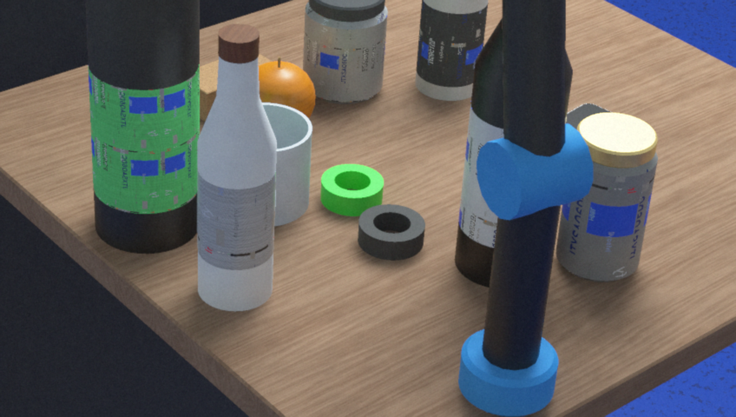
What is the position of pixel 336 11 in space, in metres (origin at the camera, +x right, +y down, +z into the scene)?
(-0.029, -0.182, 1.527)

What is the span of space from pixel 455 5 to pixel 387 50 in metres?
0.151

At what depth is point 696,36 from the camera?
12.020 feet

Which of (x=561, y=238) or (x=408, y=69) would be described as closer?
(x=561, y=238)

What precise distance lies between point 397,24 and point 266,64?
0.840 feet

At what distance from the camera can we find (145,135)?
1.297m

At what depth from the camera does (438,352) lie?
50.14 inches

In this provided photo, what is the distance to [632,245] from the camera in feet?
4.408

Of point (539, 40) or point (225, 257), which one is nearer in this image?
point (539, 40)

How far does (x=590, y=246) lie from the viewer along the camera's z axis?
133.9cm

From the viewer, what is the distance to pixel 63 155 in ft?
4.851

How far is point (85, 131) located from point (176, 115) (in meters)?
0.242

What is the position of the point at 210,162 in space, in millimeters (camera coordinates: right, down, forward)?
(-118, -34, 1233)

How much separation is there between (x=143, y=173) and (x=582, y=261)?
1.195 ft

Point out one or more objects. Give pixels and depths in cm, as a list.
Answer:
- jar (612, 201): 131.1 cm

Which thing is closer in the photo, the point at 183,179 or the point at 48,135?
the point at 183,179

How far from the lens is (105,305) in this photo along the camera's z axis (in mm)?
2059

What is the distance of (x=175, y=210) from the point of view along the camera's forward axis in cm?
134.8
